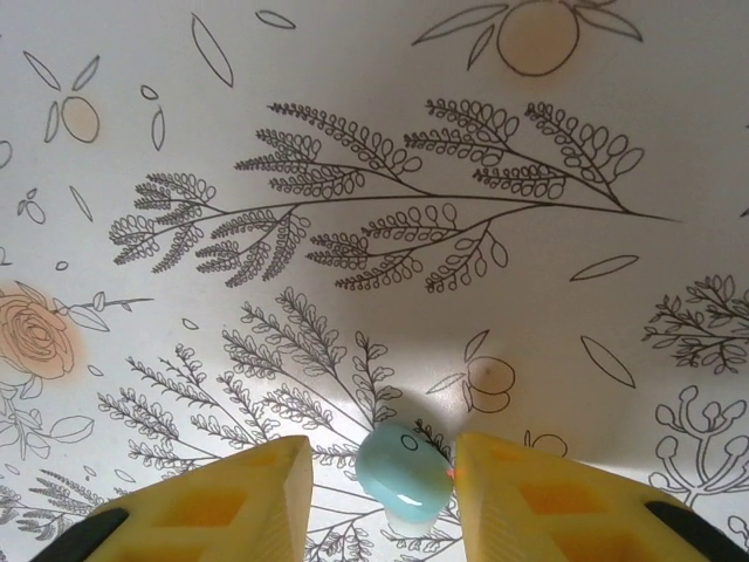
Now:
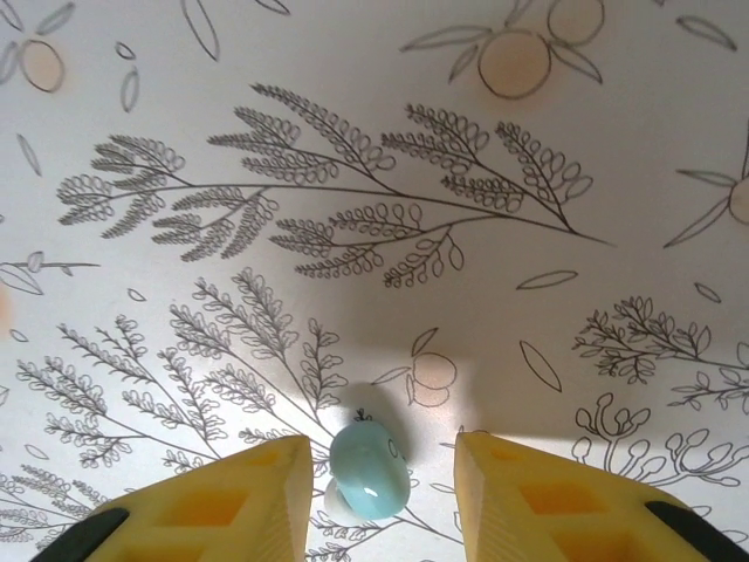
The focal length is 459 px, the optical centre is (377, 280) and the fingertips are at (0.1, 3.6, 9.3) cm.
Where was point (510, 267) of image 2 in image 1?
[560, 258]
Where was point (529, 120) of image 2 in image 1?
[562, 95]
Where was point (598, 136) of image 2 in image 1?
[644, 101]
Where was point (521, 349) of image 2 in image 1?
[583, 345]
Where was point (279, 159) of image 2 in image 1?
[304, 176]
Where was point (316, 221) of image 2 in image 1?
[349, 233]
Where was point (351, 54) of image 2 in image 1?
[362, 58]
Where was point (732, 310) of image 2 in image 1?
out of view
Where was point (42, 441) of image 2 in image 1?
[128, 466]
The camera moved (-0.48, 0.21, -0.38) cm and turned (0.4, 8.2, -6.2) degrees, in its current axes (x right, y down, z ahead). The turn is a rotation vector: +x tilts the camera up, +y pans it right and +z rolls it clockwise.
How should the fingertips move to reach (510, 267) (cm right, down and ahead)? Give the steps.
Same point in image 1: (560, 258)
Lens distortion: small
Without the rotation = (560, 258) rotated by (-0.4, -8.2, 6.2) degrees = (489, 278)
Disparity in x = 489 - 510 = -21 px
Pixels from centre = 489 - 377 = 112 px
Depth = (focal length × move right - pixels from centre × move ahead) / disparity = (459 × (-0.48) - 112 × (-0.38)) / (-21) = (-220.32 - (-42.56)) / (-21) = -177.76 / (-21) = 8.5 cm
Right of the camera = (x - centre x) × depth / focal length = (510 - 377) × 8.5 / 459 = 2.5 cm
Down from the camera = (y - centre y) × depth / focal length = (267 - 280) × 8.5 / 459 = -0.2 cm
From the fingertips = (right, down, depth) - fingertips = (2.5, -0.2, 8.5) - (0.1, 3.6, 9.3) = (2.4, -3.8, -0.8) cm
Would the fingertips close on that exact spot? no
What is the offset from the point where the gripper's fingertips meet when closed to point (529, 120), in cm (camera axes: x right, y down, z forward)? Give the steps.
Same point in image 1: (562, 95)
Lens distortion: small
Without the rotation = (562, 95) rotated by (-0.4, -8.2, 6.2) degrees = (506, 124)
Disparity in x = 506 - 529 = -23 px
Pixels from centre = 506 - 377 = 129 px
Depth = (focal length × move right - pixels from centre × move ahead) / disparity = (459 × (-0.48) - 129 × (-0.38)) / (-23) = (-220.32 - (-49.02)) / (-23) = -171.3 / (-23) = 7.4 cm
Right of the camera = (x - centre x) × depth / focal length = (529 - 377) × 7.4 / 459 = 2.5 cm
Down from the camera = (y - centre y) × depth / focal length = (120 - 280) × 7.4 / 459 = -2.6 cm
From the fingertips = (right, down, depth) - fingertips = (2.5, -2.6, 7.4) - (0.1, 3.6, 9.3) = (2.4, -6.2, -1.9) cm
Would the fingertips close on that exact spot? no
